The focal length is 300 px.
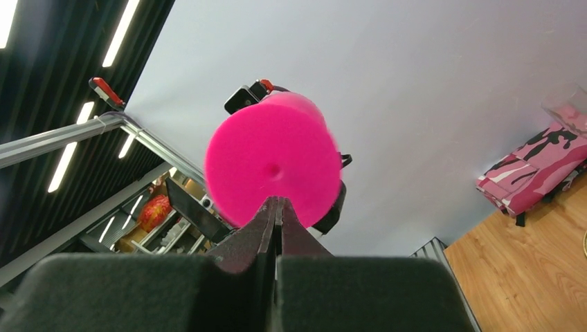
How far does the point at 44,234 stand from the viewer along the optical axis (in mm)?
3612

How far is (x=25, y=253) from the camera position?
3493 millimetres

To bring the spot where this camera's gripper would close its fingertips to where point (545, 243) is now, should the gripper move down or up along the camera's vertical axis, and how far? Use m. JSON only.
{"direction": "down", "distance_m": 0.133}

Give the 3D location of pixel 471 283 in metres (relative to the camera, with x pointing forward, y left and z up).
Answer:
(0.646, -0.396, -0.261)

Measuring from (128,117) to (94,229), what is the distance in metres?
4.180

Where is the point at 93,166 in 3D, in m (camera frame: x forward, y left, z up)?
(3.672, 2.450, -0.027)

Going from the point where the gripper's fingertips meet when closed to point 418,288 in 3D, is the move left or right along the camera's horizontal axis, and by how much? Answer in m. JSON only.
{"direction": "right", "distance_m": 0.019}

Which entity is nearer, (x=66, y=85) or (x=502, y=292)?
(x=502, y=292)

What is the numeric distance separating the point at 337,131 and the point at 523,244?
0.466 meters

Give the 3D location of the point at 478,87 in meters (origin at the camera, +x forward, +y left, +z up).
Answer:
(0.681, -0.434, 0.177)

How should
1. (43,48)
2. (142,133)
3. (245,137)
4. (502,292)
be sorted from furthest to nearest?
(43,48), (142,133), (502,292), (245,137)

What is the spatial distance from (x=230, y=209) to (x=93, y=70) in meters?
2.947

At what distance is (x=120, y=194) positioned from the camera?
4.548m

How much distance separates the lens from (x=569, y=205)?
1.878ft

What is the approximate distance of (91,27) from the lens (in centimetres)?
216.5

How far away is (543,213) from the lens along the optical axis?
0.609 m

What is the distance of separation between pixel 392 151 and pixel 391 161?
0.027 meters

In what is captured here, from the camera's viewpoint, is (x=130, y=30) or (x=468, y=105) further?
(x=130, y=30)

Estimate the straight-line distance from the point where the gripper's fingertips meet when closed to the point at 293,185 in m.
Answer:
0.016

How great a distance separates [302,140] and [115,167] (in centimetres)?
469.9

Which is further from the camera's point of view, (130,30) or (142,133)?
(130,30)

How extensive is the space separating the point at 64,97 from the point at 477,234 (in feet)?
9.560

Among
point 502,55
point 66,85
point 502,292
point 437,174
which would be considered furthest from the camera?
point 66,85

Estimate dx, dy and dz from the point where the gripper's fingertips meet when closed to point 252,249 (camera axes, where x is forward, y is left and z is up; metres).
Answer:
(-0.067, 0.005, -0.004)

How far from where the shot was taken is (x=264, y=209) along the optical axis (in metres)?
0.121

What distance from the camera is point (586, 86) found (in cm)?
64.2

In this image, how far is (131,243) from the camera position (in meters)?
4.146
